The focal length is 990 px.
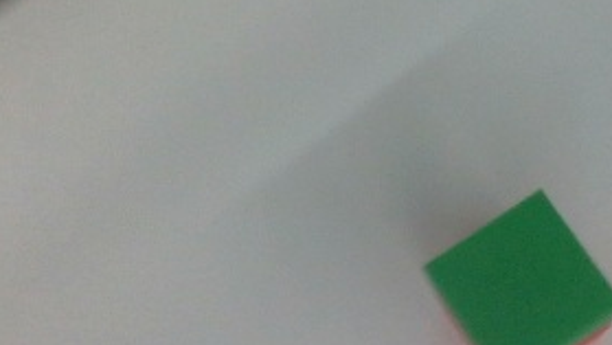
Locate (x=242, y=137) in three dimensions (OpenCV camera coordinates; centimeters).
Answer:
(-2.8, -1.6, 46.1)

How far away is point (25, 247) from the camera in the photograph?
18.36 inches

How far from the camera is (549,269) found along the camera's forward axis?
31.1 centimetres

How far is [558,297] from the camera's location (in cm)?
30.9

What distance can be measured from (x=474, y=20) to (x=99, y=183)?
18.7 centimetres

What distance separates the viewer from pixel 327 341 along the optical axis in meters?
0.43

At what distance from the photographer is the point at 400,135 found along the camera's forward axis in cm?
45.0

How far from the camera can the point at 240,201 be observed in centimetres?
45.3

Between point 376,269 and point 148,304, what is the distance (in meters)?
0.10

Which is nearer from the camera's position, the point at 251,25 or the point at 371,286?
the point at 371,286

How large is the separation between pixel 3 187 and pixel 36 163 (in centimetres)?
1.8

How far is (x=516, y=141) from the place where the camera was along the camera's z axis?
440 millimetres

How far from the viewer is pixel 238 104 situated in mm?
465

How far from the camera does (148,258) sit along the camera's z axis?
454mm

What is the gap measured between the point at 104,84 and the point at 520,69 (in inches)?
7.61

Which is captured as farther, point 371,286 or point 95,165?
point 95,165

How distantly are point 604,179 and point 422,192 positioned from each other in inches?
3.20

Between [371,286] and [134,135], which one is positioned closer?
[371,286]

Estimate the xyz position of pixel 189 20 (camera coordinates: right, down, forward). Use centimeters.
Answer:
(-5.4, -7.1, 48.1)

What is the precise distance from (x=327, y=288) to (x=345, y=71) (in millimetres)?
101

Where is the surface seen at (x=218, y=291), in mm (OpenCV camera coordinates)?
(-38, 52, 444)
